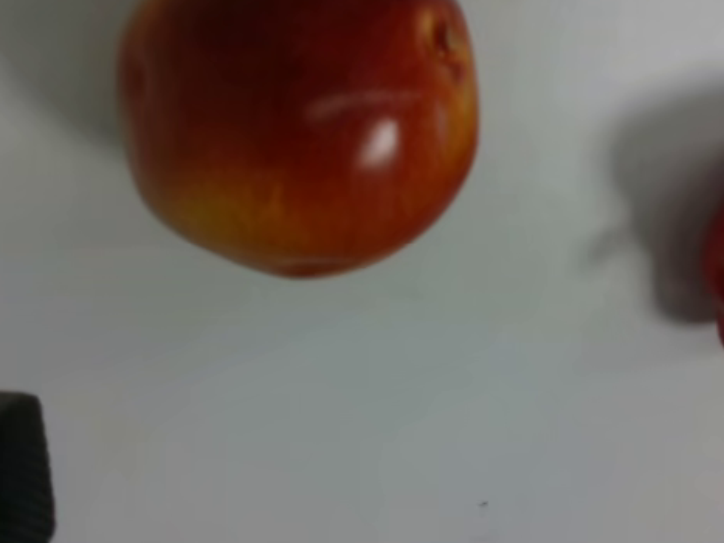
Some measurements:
1. How far must the end effector travel sideways and vertically to aim directly at the fruit at pixel 298,70 in inches?
Correction is 0.8 in left and 1.5 in up.
2. would 4.3 in of forward travel leave the gripper short of the fruit at pixel 298,70
Reply YES or NO.
NO.
